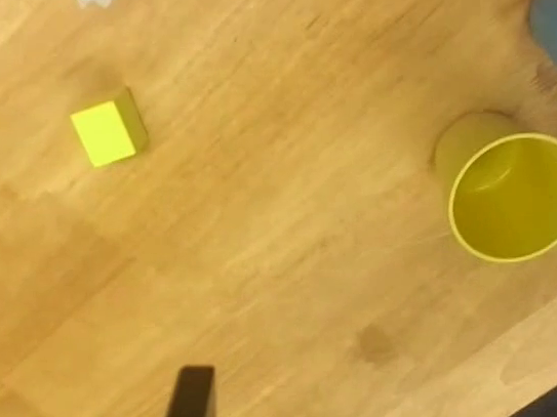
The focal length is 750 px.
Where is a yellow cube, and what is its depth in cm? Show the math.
Position in the image: (108, 124)
Opposite edges: (83, 144), (139, 117)
Size in the image = sqrt((139 - 83)^2 + (144 - 117)^2) = 62 px
Real size ≈ 3.8 cm
Distance from the camera = focal length * real size / size in the image = 750 * 3.8 / 62 = 46.0 cm
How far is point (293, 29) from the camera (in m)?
0.452
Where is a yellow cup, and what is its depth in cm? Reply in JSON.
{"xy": [509, 170], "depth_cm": 49.1}
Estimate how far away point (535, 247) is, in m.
0.443
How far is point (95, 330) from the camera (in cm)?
55.2
